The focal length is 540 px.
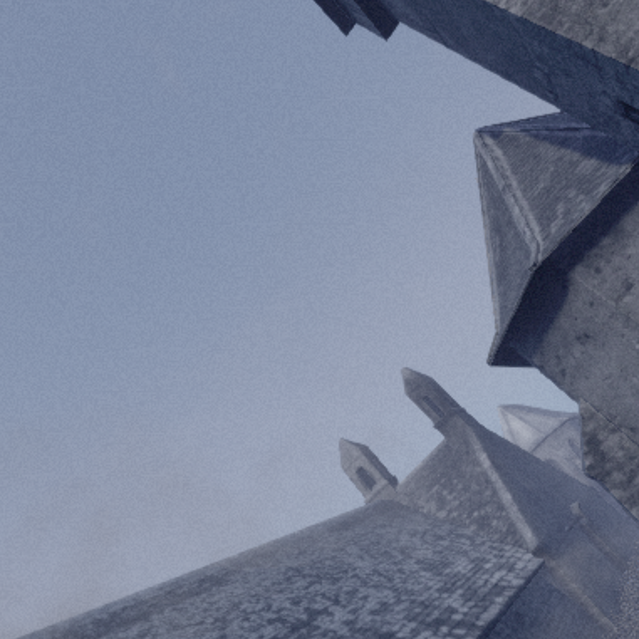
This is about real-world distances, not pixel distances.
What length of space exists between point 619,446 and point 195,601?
39.3 feet

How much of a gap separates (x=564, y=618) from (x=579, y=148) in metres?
14.0

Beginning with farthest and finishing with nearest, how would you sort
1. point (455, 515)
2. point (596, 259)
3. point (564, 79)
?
point (455, 515)
point (596, 259)
point (564, 79)

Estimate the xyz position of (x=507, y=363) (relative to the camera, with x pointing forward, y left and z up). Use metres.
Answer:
(15.32, -5.03, -1.23)

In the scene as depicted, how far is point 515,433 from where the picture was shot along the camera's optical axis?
48.3 meters

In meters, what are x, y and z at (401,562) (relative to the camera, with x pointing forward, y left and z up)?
(18.59, -2.69, -8.34)

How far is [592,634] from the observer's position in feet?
57.7

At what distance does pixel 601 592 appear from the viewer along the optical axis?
19.8 meters

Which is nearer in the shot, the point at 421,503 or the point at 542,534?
the point at 542,534

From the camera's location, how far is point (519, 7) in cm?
810

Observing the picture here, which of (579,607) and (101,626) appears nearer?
(101,626)

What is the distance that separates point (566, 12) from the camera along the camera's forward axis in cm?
774

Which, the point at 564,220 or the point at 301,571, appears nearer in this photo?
the point at 564,220

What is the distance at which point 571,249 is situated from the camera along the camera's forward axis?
11259mm

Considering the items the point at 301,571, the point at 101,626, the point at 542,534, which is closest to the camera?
the point at 101,626

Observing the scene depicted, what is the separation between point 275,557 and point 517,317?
1253 centimetres

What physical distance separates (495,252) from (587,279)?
10.7 feet

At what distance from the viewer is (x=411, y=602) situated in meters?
15.1

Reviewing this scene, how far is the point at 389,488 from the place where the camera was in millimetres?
29478

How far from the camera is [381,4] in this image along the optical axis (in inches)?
496

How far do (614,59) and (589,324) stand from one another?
5675mm

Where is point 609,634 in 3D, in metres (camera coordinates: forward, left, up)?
(17.16, -8.66, -9.60)

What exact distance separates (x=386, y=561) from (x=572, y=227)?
13.2 meters
